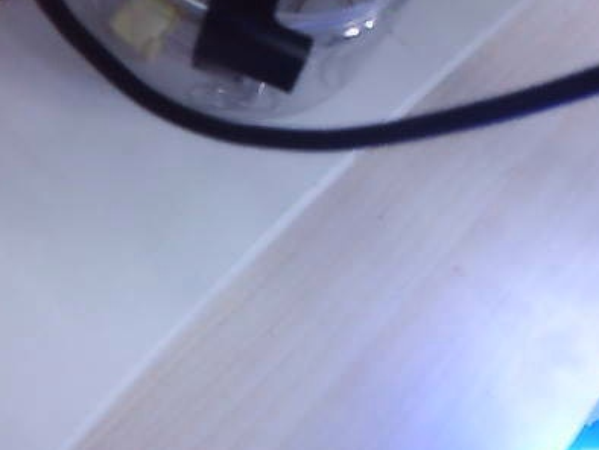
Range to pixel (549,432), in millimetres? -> About 294 mm
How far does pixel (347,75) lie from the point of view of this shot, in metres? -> About 0.241 m
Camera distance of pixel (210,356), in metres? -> About 0.272 m
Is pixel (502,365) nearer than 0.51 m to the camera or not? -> Yep
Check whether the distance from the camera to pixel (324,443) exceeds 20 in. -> Nope
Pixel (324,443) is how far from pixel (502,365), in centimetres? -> About 8.5 cm
